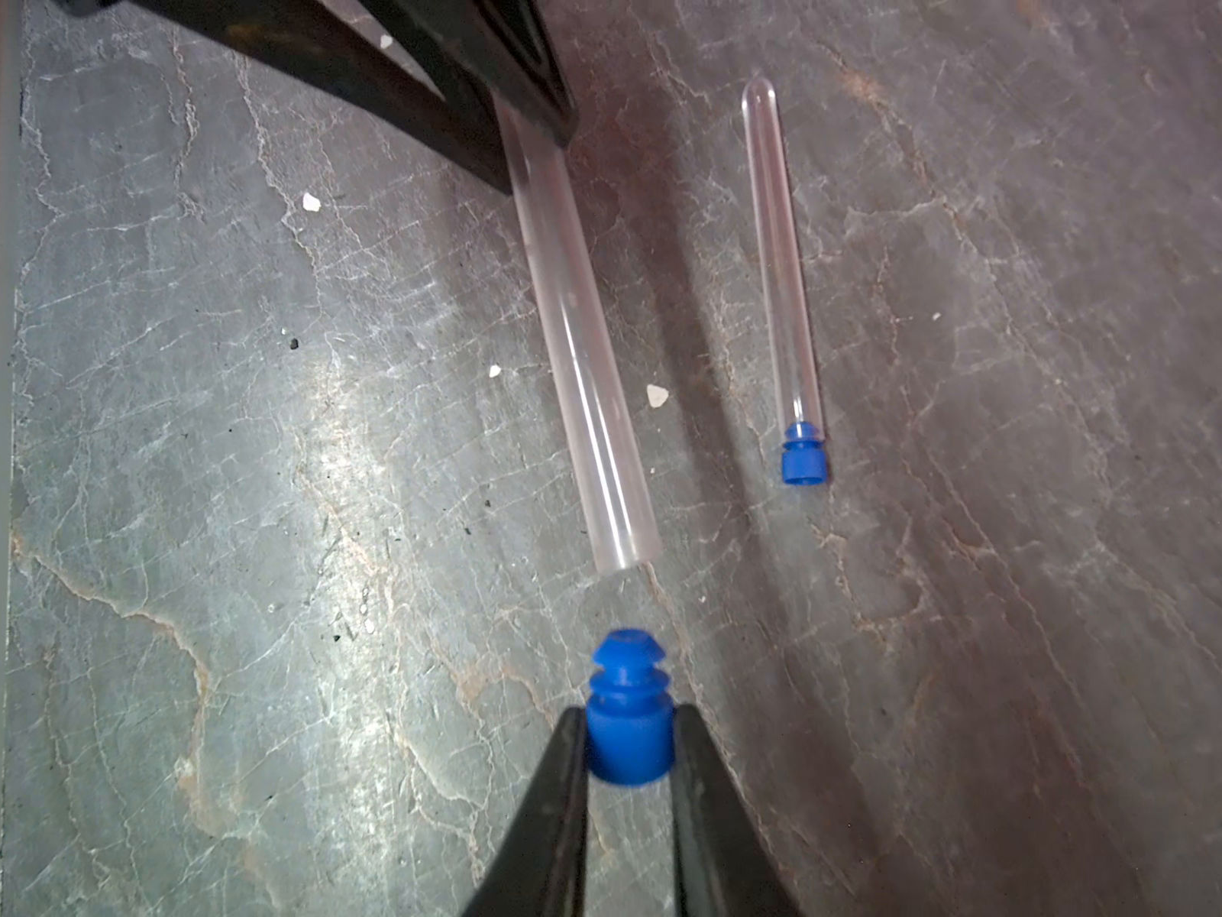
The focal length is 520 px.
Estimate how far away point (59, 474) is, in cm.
18.4
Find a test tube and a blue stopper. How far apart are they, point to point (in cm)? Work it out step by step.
Test tube: pixel (796, 380), depth ≈ 19.4 cm
Blue stopper: pixel (628, 711), depth ≈ 8.5 cm
Gap in the image plane ≈ 9.1 cm
Depth gap = 19.4 - 8.5 = 10.9 cm
Distance = √(gap in the image plane² + depth gap²) = √(9.1² + 10.9²) = 14.2 cm
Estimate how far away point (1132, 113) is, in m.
0.24
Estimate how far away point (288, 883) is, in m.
0.16
